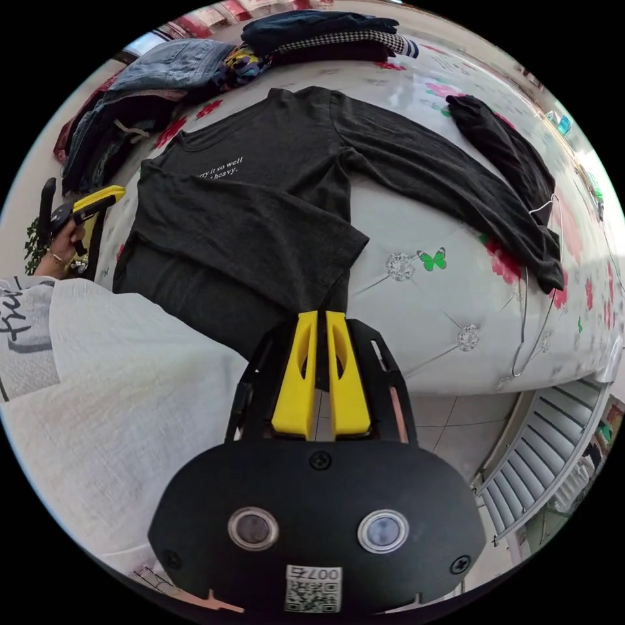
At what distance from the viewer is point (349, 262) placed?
0.595ft

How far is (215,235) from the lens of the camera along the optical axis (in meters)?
0.211

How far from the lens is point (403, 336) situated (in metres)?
0.185

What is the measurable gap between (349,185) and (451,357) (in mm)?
231

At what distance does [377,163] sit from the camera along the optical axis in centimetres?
17.1

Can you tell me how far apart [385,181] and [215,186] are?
0.233m

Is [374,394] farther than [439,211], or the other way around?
[439,211]

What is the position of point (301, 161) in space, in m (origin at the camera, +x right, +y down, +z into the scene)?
(-0.015, -0.196, 0.177)

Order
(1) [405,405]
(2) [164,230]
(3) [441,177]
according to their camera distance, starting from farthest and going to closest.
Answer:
(2) [164,230], (3) [441,177], (1) [405,405]

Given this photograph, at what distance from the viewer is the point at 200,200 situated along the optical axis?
20.9 cm

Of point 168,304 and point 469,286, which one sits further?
point 168,304

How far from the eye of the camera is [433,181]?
155 mm

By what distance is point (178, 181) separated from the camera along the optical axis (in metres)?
0.223

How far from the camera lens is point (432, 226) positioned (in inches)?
6.73

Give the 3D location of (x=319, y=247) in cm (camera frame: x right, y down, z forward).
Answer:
(0.7, -7.6, 18.6)

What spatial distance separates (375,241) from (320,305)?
3.73 inches

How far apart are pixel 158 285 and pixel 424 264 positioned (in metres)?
0.394

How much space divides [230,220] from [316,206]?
11.5cm

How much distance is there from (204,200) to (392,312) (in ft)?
0.974

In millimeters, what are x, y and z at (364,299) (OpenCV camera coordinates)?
(55, -20, 190)

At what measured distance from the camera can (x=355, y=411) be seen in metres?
0.062

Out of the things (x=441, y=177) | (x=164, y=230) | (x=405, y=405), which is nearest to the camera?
(x=405, y=405)

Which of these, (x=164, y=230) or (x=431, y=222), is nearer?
(x=431, y=222)
